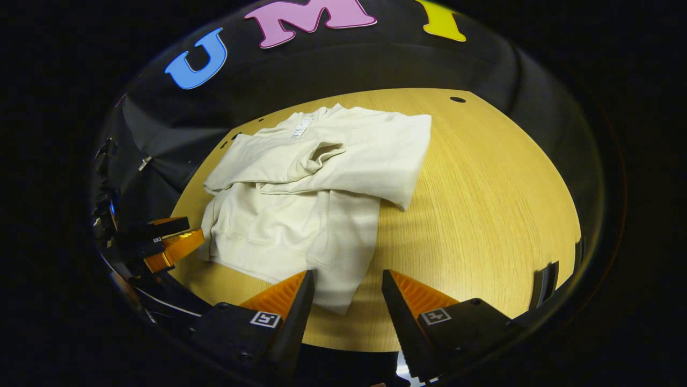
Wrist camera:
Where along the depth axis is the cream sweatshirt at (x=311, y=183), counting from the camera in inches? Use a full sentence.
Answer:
In this image, the depth of the cream sweatshirt at (x=311, y=183) is roughly 9.6 in.
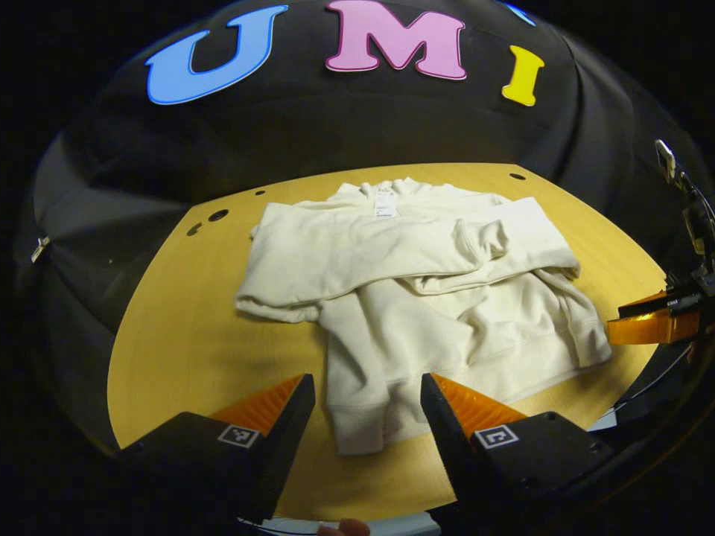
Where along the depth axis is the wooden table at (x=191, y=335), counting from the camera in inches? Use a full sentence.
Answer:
In this image, the depth of the wooden table at (x=191, y=335) is roughly 9.4 in.
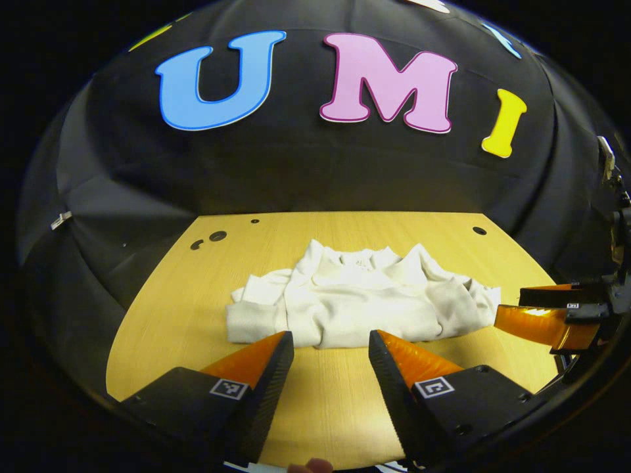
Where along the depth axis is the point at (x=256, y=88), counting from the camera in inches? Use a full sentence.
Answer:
In this image, the depth of the point at (x=256, y=88) is roughly 12.2 in.
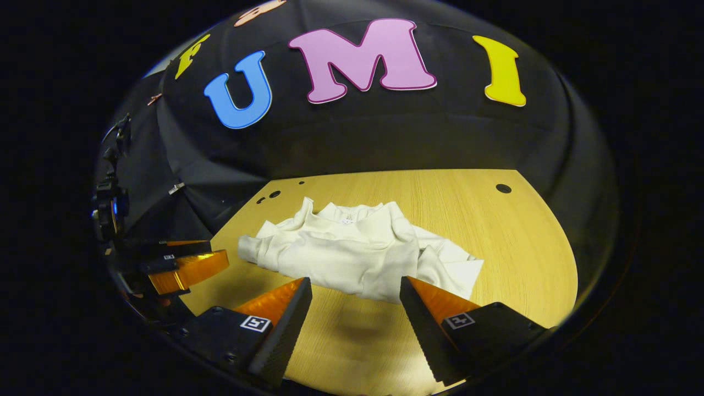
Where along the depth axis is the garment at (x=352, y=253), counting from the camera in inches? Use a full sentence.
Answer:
In this image, the depth of the garment at (x=352, y=253) is roughly 14.0 in.
